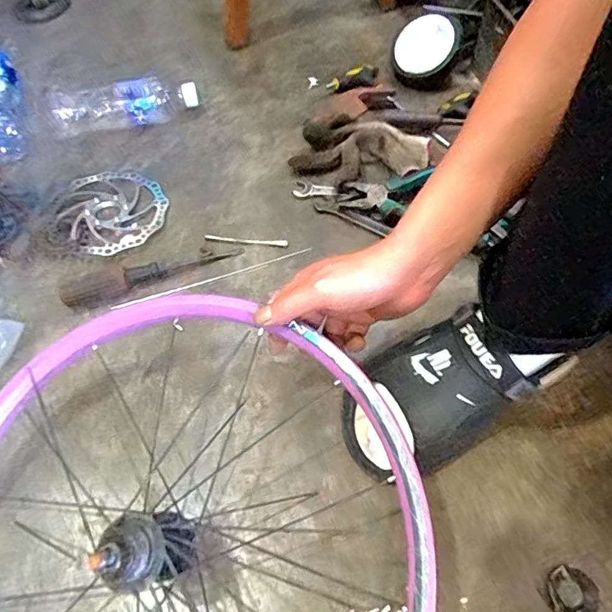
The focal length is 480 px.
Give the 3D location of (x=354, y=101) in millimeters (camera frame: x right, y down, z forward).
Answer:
(73, -304, 718)

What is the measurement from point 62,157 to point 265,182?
0.299m

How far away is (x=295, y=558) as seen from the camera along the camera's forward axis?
424 millimetres

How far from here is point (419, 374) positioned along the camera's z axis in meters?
0.441

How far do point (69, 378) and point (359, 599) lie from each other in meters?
0.360

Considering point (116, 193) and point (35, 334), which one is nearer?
point (35, 334)

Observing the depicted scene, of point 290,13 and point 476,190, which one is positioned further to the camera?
point 290,13

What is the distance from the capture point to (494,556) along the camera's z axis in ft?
1.367

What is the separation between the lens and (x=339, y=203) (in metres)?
0.627

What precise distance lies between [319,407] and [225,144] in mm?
424

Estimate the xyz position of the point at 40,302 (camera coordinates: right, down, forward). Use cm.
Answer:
(-31.0, -0.4, 56.4)

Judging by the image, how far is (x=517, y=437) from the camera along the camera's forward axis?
1.542 feet

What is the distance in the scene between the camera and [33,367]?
43.5 cm

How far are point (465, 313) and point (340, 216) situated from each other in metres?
0.230

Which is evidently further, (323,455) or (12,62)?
(12,62)

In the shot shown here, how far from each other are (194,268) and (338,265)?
0.259 meters

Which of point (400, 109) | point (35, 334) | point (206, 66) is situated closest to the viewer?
point (35, 334)

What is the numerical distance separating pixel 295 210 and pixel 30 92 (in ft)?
1.550

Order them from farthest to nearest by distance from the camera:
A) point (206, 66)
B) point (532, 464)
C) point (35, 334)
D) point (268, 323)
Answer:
point (206, 66) > point (35, 334) > point (532, 464) > point (268, 323)

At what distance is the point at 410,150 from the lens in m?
0.650

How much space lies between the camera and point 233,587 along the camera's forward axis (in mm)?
410

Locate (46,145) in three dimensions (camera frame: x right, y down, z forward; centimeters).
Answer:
(-38.4, -23.8, 71.5)

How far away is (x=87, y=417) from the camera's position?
0.501m
